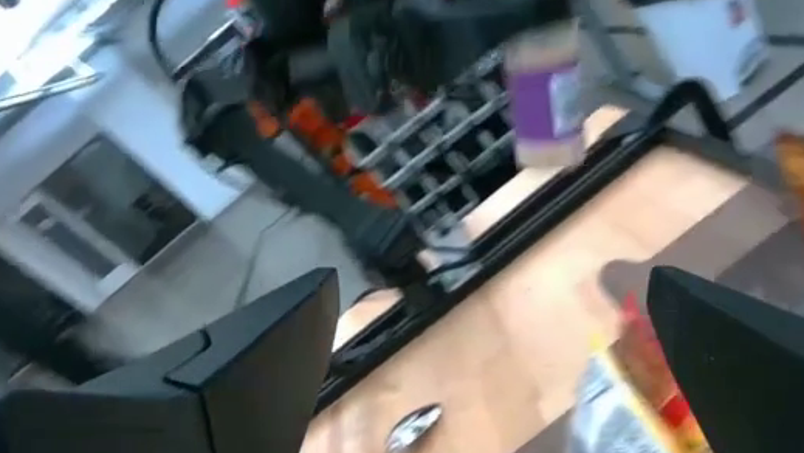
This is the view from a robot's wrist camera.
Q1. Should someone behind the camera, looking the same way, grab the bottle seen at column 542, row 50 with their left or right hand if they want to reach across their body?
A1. left

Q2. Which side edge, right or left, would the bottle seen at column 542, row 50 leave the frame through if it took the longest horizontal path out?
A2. left

